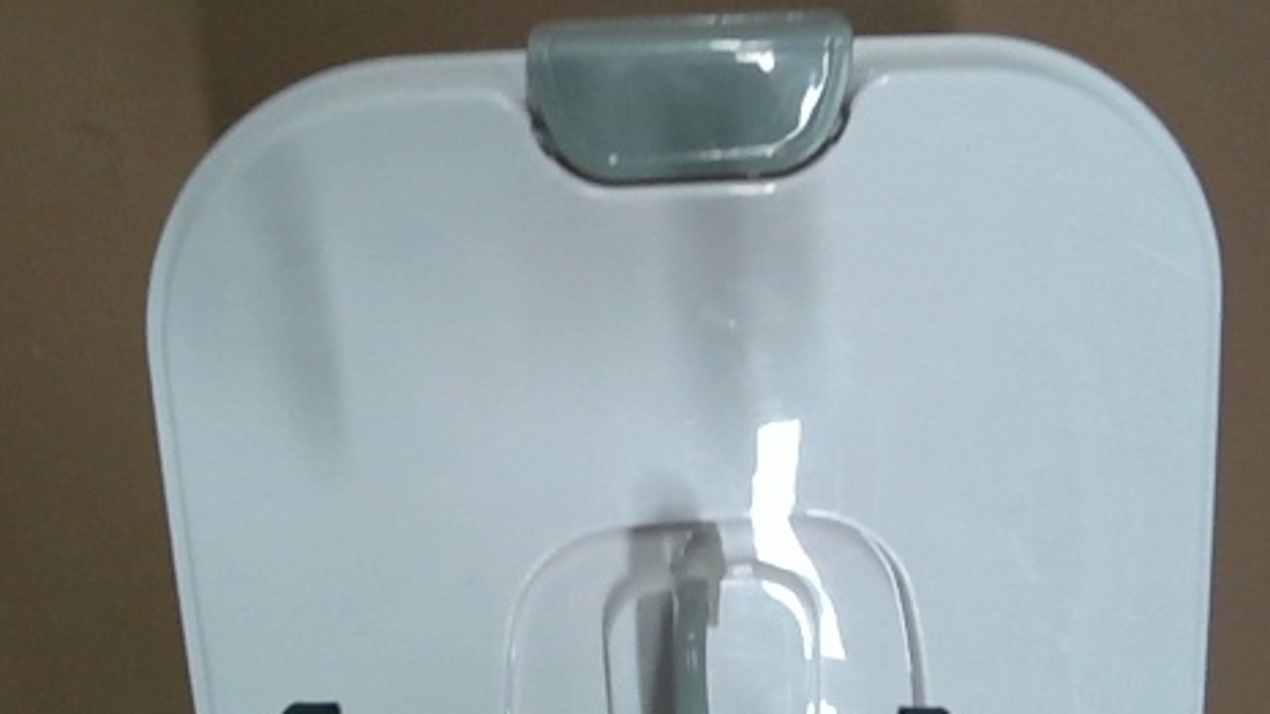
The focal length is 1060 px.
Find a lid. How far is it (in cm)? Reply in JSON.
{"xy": [617, 486], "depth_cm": 23.1}
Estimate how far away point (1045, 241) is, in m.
0.225
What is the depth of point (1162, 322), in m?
0.232
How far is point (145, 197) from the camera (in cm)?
36.0
